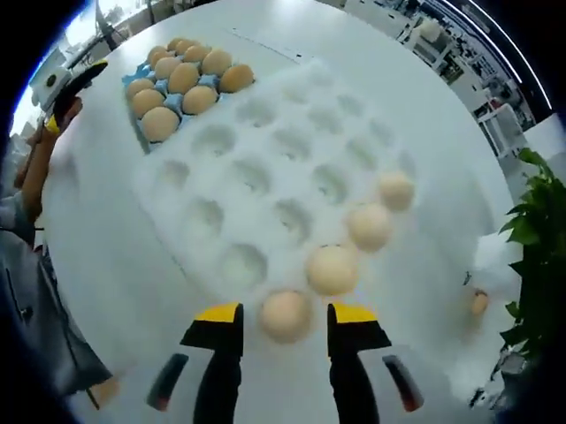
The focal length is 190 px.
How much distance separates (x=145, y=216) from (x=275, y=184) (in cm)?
14.7

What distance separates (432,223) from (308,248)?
0.207 m

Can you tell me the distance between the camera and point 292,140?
0.546ft

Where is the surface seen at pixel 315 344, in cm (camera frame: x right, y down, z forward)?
(3.1, 13.2, 16.2)

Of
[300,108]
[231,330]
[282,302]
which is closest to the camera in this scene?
[231,330]

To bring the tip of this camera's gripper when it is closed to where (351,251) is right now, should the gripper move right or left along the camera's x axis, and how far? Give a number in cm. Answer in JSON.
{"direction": "right", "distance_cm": 4.4}

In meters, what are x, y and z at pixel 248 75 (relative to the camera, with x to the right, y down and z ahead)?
(-0.041, -0.161, 0.160)

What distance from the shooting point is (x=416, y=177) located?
0.184 m

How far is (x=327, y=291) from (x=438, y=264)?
20.2 centimetres

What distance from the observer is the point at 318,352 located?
0.162m

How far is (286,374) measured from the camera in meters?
0.154

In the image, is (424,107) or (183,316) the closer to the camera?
(183,316)

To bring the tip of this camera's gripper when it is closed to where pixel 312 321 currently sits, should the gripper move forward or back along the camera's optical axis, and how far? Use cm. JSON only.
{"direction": "forward", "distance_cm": 2.0}

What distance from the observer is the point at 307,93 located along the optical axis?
179 millimetres

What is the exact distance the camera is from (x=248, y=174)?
6.09 inches

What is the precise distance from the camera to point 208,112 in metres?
0.157

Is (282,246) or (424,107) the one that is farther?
(424,107)

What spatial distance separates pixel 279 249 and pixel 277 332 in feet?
0.224

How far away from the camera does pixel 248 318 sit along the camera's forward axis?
13.4 centimetres

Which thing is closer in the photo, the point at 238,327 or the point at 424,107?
the point at 238,327

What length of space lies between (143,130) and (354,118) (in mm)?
234

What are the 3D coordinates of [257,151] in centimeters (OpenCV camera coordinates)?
(-2.5, -6.1, 16.0)

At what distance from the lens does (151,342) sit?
0.451 feet

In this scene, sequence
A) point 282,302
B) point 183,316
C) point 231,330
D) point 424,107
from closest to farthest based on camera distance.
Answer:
1. point 231,330
2. point 282,302
3. point 183,316
4. point 424,107

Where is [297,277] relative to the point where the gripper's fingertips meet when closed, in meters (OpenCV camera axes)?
(-0.002, -0.009, 0.015)

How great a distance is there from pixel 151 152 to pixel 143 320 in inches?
7.23

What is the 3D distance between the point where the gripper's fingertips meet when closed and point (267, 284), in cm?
2.9
